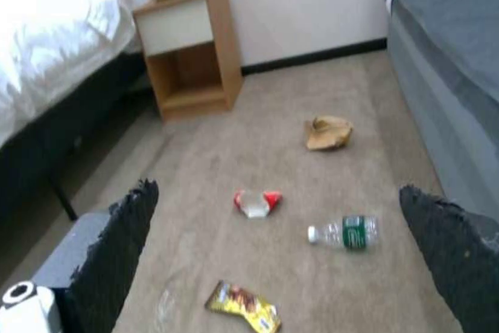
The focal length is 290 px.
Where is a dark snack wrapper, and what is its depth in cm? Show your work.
Location: (244, 309)
Edges: (213, 291), (279, 329)
Size in pixels = sqrt((279 - 213)**2 + (329 - 291)**2) = 76 px
Real size ~ 19.4 cm
Depth = focal length * real size / size in pixels = 290 * 19.4 / 76 = 74.0 cm
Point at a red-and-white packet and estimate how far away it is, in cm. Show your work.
Location: (258, 202)
Edges: (235, 204), (278, 204)
Size in pixels = 278 - 235 = 43 px
Real size ~ 14.3 cm
Depth = focal length * real size / size in pixels = 290 * 14.3 / 43 = 96.4 cm
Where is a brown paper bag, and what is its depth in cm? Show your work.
Location: (327, 132)
Edges: (305, 132), (351, 132)
Size in pixels = 351 - 305 = 46 px
Real size ~ 17.1 cm
Depth = focal length * real size / size in pixels = 290 * 17.1 / 46 = 107.8 cm
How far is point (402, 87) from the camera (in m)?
1.241
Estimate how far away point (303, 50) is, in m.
1.725
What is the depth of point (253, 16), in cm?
169.3
